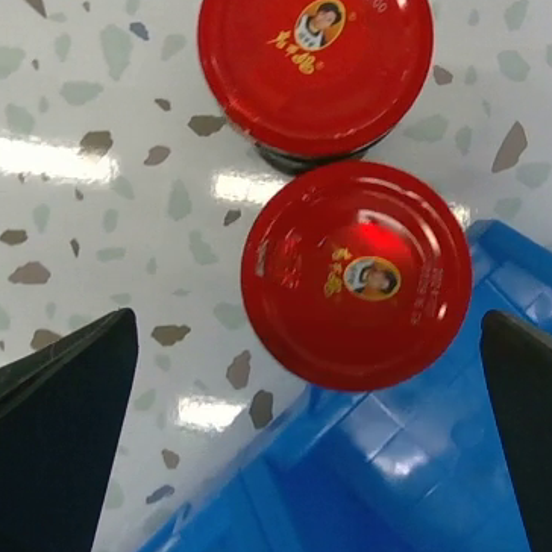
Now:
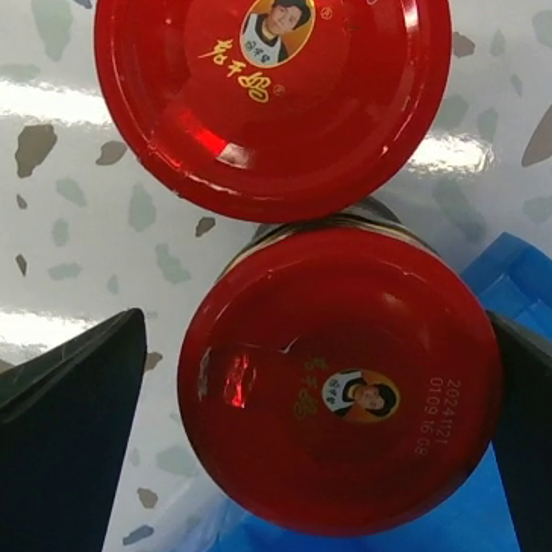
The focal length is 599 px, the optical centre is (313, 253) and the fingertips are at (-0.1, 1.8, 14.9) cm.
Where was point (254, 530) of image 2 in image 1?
[272, 459]
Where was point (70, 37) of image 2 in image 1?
[130, 61]
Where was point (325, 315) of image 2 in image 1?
[346, 220]
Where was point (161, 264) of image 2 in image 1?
[193, 249]
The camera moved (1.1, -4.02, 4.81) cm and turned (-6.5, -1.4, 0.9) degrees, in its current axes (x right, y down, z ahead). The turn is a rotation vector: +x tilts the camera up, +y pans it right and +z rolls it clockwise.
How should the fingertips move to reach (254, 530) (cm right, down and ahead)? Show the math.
In image 1: (272, 459)
Lens distortion: small
With the camera's turn undone = (272, 459) rotated by (6.5, 1.4, -0.9) degrees = (290, 386)
Disparity in y = 386 - 530 = -144 px
Pixels from centre = 386 - 253 = 133 px
Depth = (focal length × move down - pixels from centre × move ahead) / disparity = (599 × (-4.02) - 133 × 4.81) / (-144) = (-2407.98 - 639.73) / (-144) = -3047.71 / (-144) = 21.2 cm
Right of the camera = (x - centre x) × depth / focal length = (254 - 313) × 21.2 / 599 = -2.1 cm
Down from the camera = (y - centre y) × depth / focal length = (530 - 253) × 21.2 / 599 = 9.8 cm
From the fingertips = (right, down, depth) - fingertips = (-2.1, 9.8, 21.2) - (-0.1, 1.8, 14.9) = (-2.0, 8.0, 6.3) cm
Between the fingers? no
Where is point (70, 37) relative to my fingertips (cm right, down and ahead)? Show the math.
In image 1: (130, 61)
Lens distortion: small
With the camera's turn undone = (130, 61) rotated by (6.5, 1.4, -0.9) degrees = (135, -12)
Disparity in x = 135 - 70 = 65 px
Pixels from centre = 135 - 313 = -178 px
Depth = (focal length × move right - pixels from centre × move ahead) / disparity = (599 × 1.1 - (-178) × 4.81) / 65 = (658.9 - (-856.18)) / 65 = 1515.08 / 65 = 23.3 cm
Right of the camera = (x - centre x) × depth / focal length = (70 - 313) × 23.3 / 599 = -9.5 cm
Down from the camera = (y - centre y) × depth / focal length = (37 - 253) × 23.3 / 599 = -8.4 cm
From the fingertips = (right, down, depth) - fingertips = (-9.5, -8.4, 23.3) - (-0.1, 1.8, 14.9) = (-9.4, -10.2, 8.4) cm
Between the fingers? no
